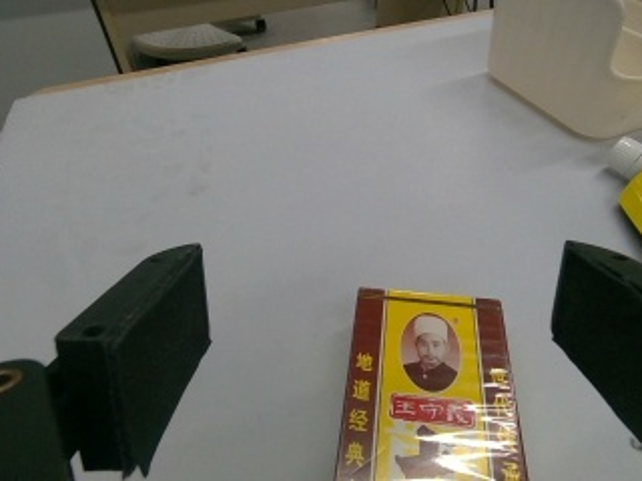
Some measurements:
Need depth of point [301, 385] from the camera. 17.7 cm from the camera.
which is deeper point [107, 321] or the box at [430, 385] The box at [430, 385] is further away.
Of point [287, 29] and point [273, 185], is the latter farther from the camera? no
